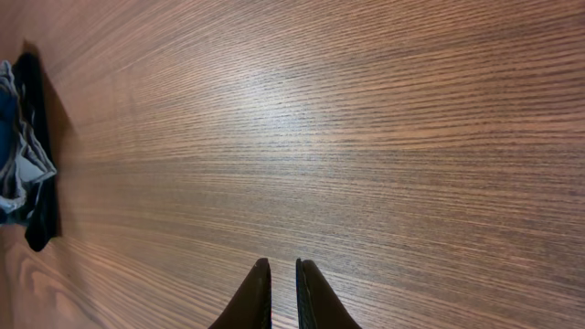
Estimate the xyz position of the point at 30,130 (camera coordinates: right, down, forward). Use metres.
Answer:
(-0.403, -0.052, 0.457)

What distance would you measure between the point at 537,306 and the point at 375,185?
0.09 metres

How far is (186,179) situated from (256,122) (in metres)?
0.10

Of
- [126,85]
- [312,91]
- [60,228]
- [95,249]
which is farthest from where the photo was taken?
[60,228]

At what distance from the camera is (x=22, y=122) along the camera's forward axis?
0.45 meters

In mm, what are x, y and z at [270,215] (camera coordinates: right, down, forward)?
(-15, 40, 228)

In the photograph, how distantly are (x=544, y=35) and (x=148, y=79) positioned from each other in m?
0.31

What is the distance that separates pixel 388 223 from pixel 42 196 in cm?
54.5

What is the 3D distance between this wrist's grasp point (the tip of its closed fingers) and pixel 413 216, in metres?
0.10

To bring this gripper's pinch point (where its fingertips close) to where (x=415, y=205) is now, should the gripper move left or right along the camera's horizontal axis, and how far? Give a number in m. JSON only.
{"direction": "right", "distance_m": 0.071}

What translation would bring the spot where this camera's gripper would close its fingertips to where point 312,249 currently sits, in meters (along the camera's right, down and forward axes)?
(0.016, 0.026, 0.114)

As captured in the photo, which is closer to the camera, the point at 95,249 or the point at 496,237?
the point at 496,237

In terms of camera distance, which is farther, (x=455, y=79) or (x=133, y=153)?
(x=133, y=153)

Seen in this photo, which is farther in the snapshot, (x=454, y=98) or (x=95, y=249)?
(x=95, y=249)

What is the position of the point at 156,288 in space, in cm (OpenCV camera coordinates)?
(-14.9, 14.0, 33.0)

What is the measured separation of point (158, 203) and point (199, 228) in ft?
0.23

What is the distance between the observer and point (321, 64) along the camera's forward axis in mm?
193

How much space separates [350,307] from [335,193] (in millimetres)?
77

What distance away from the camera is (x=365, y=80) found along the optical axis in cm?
17.7

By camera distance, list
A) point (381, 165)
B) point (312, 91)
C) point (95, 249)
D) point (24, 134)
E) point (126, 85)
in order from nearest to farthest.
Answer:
point (381, 165) < point (312, 91) < point (126, 85) < point (95, 249) < point (24, 134)

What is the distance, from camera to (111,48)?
0.34m

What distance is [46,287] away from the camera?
21.59 inches

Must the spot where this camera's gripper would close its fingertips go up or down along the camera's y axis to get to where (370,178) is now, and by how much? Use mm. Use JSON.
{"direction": "up", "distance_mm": 26}

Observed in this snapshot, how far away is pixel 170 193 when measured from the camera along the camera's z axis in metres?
0.30

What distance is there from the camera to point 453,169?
15.5 cm

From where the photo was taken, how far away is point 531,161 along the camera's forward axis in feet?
0.45

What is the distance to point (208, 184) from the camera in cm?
26.5
